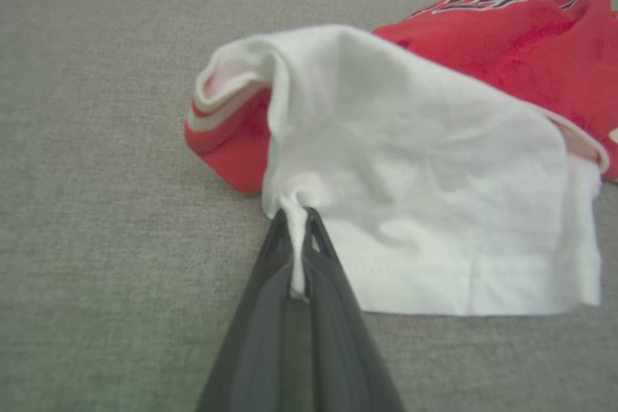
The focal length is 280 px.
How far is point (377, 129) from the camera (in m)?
0.085
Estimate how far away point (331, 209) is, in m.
0.098
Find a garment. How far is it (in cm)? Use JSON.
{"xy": [431, 166], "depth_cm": 9.3}
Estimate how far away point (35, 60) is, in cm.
13.3
